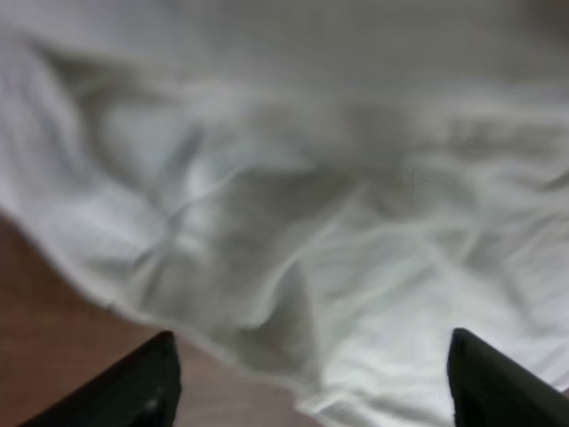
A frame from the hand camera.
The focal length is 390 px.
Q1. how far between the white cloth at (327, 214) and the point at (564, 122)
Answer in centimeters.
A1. 7.4 centimeters

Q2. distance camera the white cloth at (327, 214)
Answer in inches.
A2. 3.9 inches

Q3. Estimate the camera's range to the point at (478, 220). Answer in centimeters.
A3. 11.4 centimeters

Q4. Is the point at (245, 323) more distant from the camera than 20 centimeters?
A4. No

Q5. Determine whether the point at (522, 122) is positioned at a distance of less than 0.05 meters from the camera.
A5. No

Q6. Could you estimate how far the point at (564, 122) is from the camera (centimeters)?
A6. 10.3 centimeters

